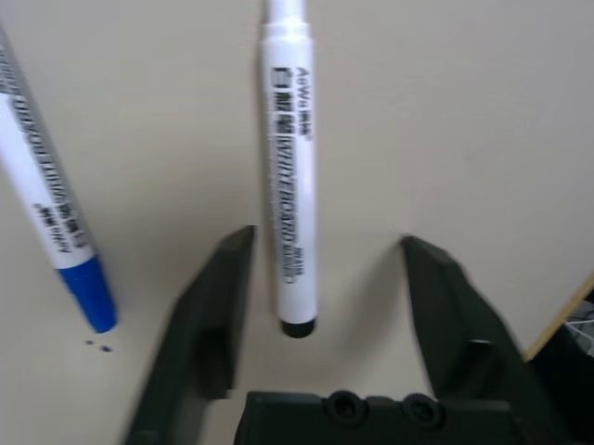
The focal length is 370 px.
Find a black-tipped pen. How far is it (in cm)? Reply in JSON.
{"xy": [290, 185], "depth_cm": 11.8}
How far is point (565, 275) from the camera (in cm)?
13.4
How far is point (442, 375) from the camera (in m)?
0.091
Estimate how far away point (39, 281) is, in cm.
15.6
